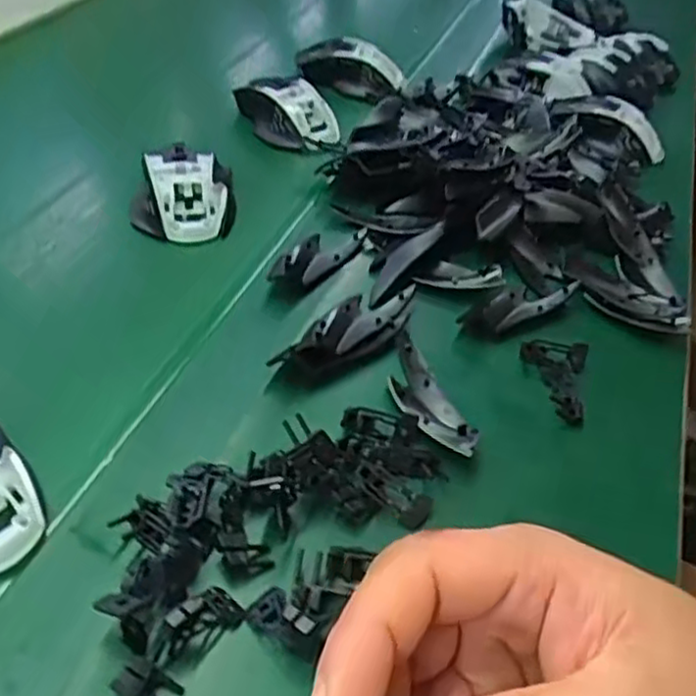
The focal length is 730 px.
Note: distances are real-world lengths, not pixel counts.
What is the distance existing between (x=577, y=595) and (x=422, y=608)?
0.046m

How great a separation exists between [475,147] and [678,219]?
17.9 centimetres

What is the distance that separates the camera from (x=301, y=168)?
0.635 metres

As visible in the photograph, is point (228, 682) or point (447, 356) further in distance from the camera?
point (447, 356)

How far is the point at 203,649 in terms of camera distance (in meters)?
0.330

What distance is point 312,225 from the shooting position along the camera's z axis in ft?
1.764

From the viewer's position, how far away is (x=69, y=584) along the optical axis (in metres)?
0.335

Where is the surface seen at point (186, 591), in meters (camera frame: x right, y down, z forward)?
(-0.076, 0.115, 0.344)

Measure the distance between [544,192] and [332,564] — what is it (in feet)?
1.132

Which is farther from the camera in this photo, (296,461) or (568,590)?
(296,461)

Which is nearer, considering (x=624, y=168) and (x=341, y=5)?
(x=624, y=168)

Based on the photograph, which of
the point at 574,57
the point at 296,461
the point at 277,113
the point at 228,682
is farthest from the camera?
the point at 574,57

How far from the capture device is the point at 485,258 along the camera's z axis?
53.0 centimetres

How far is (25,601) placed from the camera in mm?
330

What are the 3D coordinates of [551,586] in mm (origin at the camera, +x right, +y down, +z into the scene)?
(55, 65, 199)

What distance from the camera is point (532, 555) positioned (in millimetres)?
202

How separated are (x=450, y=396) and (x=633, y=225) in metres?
0.242

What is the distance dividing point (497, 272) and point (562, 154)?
0.153 metres

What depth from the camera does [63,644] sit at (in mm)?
316

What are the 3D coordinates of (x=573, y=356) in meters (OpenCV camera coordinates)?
(0.147, 0.005, 0.475)

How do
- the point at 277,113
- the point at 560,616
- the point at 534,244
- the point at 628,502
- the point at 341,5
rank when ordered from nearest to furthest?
the point at 560,616 < the point at 628,502 < the point at 534,244 < the point at 277,113 < the point at 341,5

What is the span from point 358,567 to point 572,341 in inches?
8.61

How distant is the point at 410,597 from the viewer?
0.598 ft
